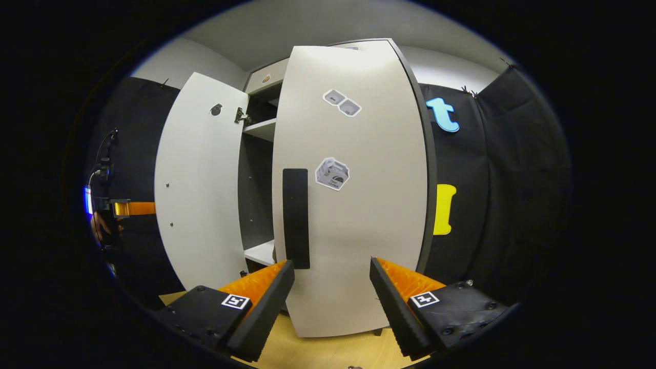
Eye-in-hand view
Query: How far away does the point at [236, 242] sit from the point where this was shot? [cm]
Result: 41.4
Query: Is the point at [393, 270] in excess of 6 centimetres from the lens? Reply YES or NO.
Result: YES
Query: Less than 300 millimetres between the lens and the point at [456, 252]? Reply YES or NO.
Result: NO
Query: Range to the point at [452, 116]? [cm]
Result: 65.6
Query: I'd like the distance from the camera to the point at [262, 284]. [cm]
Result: 9.0
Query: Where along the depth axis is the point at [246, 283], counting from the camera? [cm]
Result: 8.7
